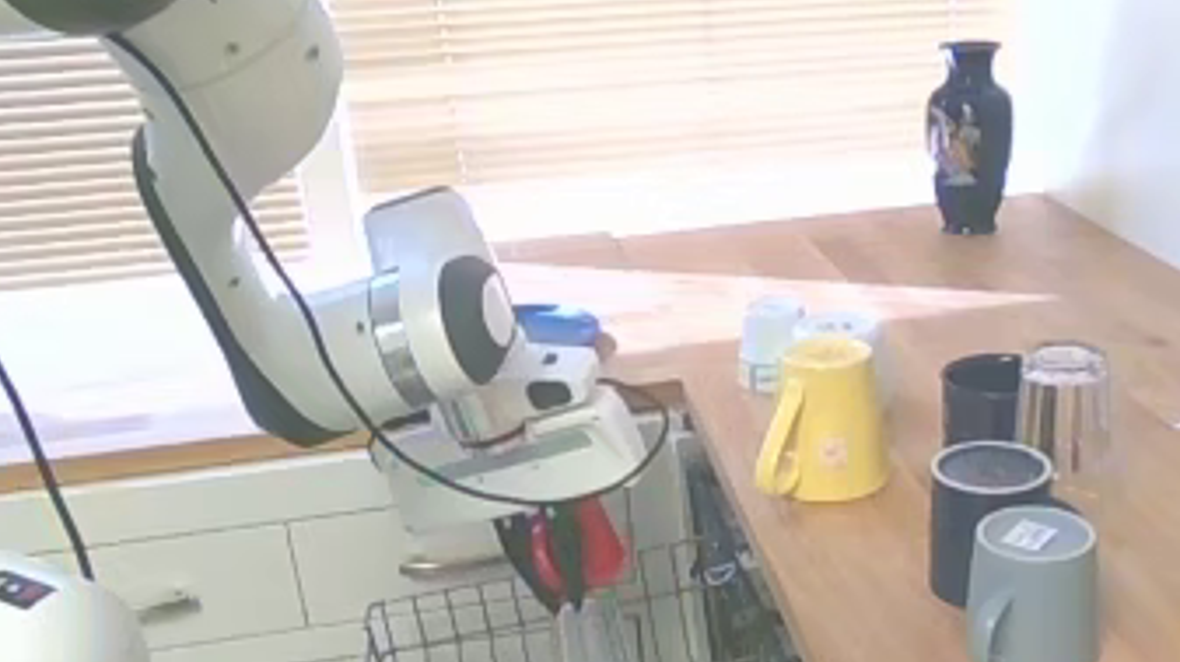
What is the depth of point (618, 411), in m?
1.031
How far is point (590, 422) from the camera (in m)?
1.020
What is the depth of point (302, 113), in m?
0.727
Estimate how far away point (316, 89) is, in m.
0.726
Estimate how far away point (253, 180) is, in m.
0.753
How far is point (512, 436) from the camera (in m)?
1.026
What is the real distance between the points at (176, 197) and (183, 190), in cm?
0.9
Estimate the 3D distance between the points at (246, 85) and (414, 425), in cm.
39.4
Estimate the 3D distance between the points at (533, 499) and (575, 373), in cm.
11.7
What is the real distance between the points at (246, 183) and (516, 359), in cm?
28.7
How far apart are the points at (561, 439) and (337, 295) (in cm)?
21.0
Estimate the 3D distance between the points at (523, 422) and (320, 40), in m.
0.370
